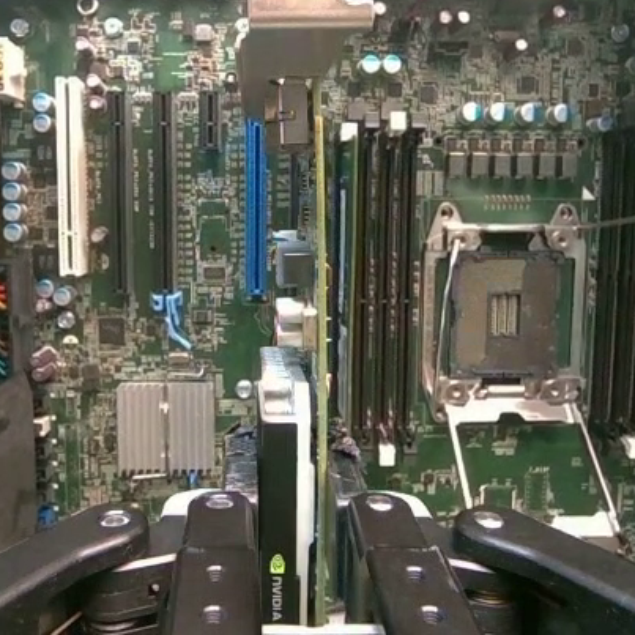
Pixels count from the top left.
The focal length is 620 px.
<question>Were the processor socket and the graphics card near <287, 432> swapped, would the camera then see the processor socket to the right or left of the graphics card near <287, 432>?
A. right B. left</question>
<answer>B. left</answer>
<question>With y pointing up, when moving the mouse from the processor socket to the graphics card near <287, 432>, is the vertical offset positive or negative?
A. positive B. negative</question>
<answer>B. negative</answer>
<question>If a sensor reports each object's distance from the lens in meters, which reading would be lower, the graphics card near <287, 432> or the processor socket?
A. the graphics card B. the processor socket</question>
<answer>A. the graphics card</answer>
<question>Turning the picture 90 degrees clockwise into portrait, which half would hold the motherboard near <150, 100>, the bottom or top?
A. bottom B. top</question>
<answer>B. top</answer>
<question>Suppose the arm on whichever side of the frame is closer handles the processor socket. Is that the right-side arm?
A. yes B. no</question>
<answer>A. yes</answer>
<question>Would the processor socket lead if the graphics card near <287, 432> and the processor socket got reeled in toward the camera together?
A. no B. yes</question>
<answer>A. no</answer>
